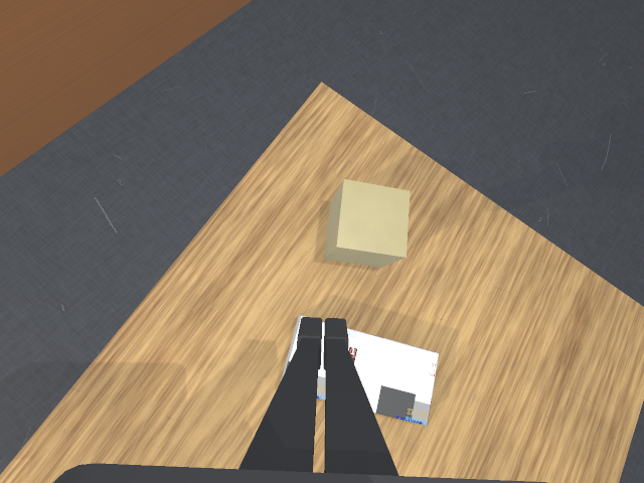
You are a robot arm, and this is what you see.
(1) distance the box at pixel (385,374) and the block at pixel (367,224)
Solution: It's about 4.5 inches.
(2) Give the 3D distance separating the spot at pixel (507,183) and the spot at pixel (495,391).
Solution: I get 7.7 inches.
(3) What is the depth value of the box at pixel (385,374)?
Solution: About 9.8 inches from the camera.
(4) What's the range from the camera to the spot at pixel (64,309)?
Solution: 9.5 inches from the camera.
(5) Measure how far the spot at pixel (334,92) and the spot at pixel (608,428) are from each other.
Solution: Approximately 15.5 inches.
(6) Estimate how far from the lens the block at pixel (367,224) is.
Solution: Somewhere near 9.5 inches.
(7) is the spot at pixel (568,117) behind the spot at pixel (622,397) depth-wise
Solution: yes
